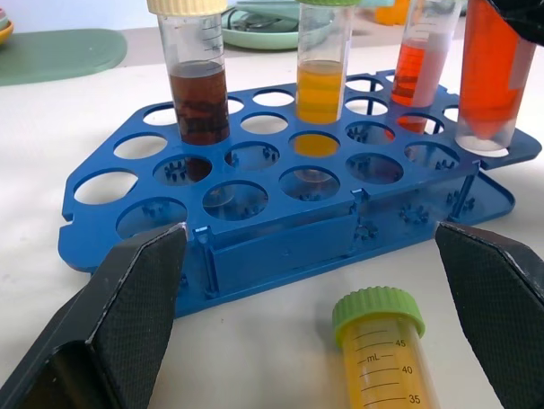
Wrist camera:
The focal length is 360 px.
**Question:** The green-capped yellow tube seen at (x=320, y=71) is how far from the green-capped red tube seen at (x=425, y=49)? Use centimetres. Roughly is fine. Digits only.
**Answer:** 7

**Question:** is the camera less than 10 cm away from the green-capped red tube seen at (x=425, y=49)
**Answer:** no

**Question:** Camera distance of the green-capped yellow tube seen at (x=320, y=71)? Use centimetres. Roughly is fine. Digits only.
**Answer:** 20

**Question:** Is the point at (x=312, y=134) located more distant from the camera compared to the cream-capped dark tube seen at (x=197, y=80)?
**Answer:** yes

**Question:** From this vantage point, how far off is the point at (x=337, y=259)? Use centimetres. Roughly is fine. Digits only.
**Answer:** 18

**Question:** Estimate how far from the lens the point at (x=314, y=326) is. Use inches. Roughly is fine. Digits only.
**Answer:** 6

